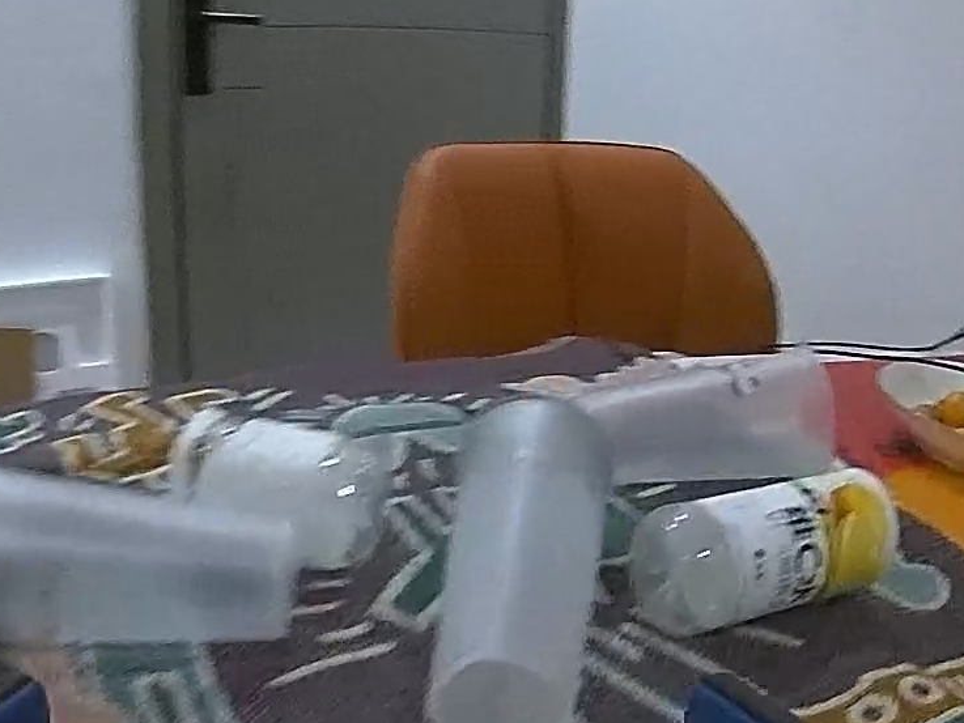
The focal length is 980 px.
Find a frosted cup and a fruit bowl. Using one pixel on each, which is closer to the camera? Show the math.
Frosted cup: at (50, 558), depth ≈ 38.7 cm
Fruit bowl: at (907, 382), depth ≈ 70.3 cm
Comparison: 38.7 < 70.3
Answer: frosted cup
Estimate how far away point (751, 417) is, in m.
0.55
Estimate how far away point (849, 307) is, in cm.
123.4
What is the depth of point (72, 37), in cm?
163.0
